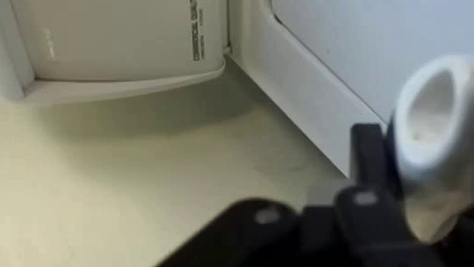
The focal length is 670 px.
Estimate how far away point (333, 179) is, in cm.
57.0
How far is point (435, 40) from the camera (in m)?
0.353
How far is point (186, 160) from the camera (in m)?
0.574
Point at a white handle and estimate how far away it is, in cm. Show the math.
Location: (451, 120)
Edge pixels: (438, 58), (465, 211)
Span in the image = √((465 - 438)² + (211 - 58)²) = 155 px
True span ≈ 3.6 cm
Depth = focal length · true span / span in the image = 670 · 3.6 / 155 = 15.6 cm
